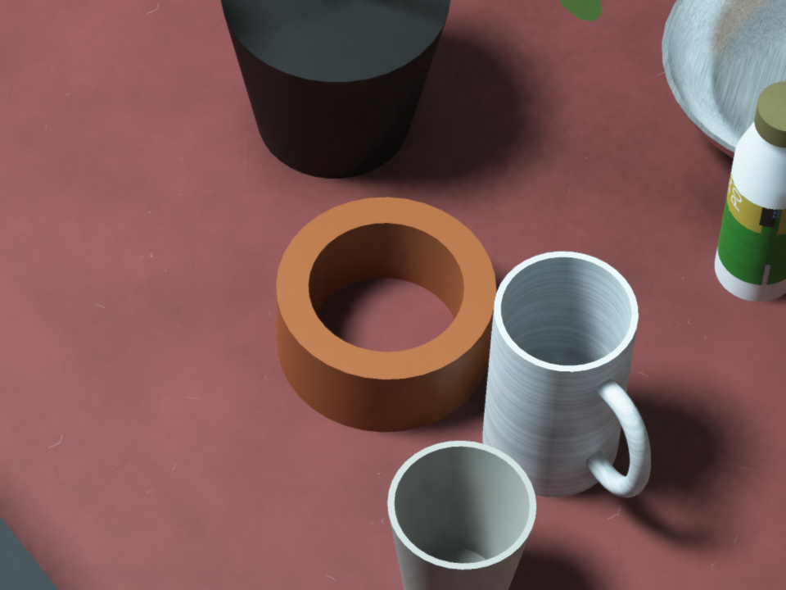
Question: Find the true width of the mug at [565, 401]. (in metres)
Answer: around 0.07 metres

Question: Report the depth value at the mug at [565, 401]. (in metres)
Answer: around 1.53 metres

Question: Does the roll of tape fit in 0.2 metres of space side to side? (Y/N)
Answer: Y

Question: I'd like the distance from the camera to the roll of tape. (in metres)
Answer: around 1.65 metres

